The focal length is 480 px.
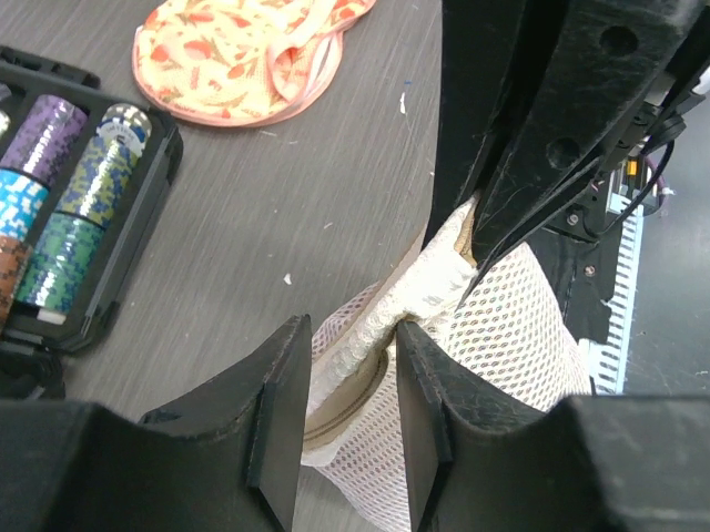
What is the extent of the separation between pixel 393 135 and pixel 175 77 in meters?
0.219

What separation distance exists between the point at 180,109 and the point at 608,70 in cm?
42.5

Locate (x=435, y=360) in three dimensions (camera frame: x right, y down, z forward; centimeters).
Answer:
(1.7, 2.0, 10.3)

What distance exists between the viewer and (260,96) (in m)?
0.469

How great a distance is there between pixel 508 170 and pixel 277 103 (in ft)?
1.244

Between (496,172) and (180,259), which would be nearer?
(496,172)

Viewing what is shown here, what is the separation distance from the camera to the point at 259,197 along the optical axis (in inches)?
17.89

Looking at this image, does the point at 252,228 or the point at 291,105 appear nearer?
the point at 252,228

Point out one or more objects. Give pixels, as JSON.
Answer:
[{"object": "tan band", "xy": [344, 405]}]

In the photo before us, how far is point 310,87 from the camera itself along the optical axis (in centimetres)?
48.6

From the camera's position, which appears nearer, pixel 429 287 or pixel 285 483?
pixel 285 483

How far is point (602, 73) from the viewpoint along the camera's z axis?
0.105m

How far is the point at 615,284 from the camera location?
0.474 metres

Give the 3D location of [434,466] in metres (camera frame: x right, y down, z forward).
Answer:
(0.012, 0.030, 0.071)

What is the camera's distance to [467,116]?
0.440ft

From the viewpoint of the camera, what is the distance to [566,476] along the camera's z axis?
35 millimetres

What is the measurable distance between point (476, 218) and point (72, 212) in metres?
0.319

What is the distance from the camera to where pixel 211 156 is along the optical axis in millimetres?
462
